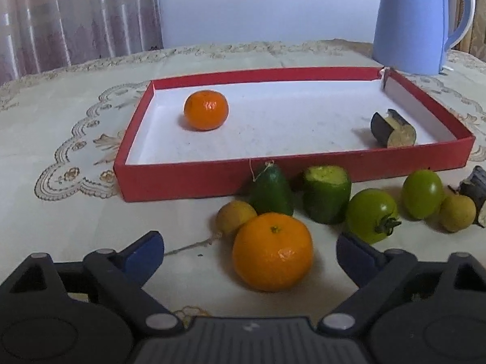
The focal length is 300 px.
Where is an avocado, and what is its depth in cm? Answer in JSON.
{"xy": [271, 189], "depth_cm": 19.0}
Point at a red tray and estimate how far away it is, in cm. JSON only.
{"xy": [219, 174], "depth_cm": 20.8}
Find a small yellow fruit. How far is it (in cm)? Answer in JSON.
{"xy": [235, 217], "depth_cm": 17.7}
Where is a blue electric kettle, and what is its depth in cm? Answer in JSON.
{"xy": [418, 22], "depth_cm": 45.6}
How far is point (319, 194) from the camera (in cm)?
18.8
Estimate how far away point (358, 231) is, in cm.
17.5
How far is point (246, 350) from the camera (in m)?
0.05
